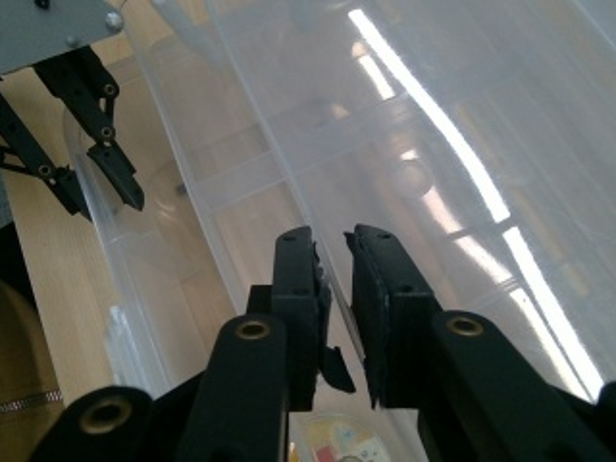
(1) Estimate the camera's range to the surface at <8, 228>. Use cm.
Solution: Roughly 40.2 centimeters from the viewpoint.
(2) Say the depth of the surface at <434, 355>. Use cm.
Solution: It's about 6.9 centimeters away.
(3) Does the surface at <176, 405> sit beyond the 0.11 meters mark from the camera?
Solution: no
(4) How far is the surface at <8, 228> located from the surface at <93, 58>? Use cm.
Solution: Around 28.6 centimeters, point to point.
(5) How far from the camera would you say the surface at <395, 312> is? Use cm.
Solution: 7.6 centimeters from the camera.
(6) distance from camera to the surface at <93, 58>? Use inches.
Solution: Around 8.0 inches.
